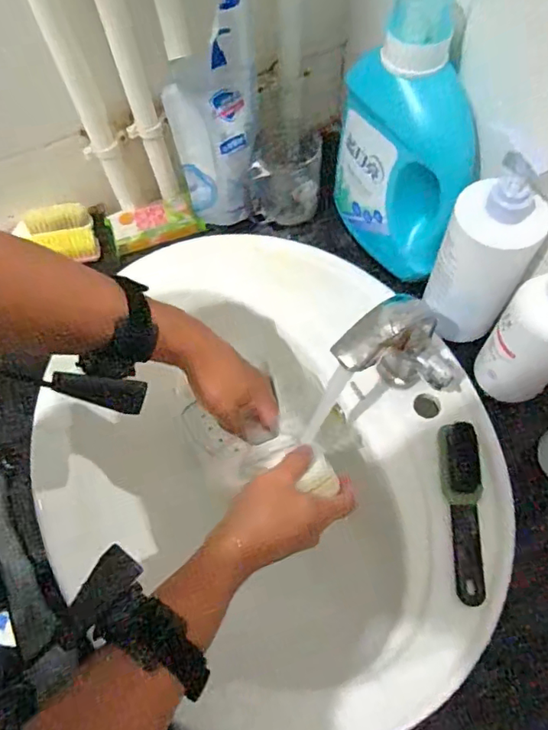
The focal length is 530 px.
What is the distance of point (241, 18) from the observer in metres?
0.523

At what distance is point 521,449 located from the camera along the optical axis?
1.783ft

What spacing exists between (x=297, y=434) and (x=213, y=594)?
173 millimetres

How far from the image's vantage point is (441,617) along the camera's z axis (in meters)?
0.453

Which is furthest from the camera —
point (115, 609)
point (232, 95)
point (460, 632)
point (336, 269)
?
point (336, 269)

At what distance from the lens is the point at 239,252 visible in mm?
640

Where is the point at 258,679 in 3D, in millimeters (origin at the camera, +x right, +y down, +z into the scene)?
(-13, 277, 453)

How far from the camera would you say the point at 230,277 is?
2.097 ft

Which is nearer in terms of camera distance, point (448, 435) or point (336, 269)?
point (448, 435)

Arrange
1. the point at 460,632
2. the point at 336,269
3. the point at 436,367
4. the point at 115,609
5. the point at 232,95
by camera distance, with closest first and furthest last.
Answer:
the point at 115,609
the point at 460,632
the point at 436,367
the point at 232,95
the point at 336,269

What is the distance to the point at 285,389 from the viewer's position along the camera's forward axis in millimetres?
563

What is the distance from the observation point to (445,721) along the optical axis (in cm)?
43.4

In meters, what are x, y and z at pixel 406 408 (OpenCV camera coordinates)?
(0.138, 0.047, 0.549)

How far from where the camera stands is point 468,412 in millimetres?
538

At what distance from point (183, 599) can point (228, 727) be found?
0.150 meters

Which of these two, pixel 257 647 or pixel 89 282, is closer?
pixel 89 282

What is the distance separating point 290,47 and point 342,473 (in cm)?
49.6

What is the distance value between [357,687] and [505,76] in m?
0.598

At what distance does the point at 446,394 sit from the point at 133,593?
0.357 m

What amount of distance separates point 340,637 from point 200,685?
0.515 feet

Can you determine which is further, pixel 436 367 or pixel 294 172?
pixel 294 172

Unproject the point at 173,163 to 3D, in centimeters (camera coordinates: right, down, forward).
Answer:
(-12.0, -23.9, 64.4)

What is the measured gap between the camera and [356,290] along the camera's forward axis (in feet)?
2.045
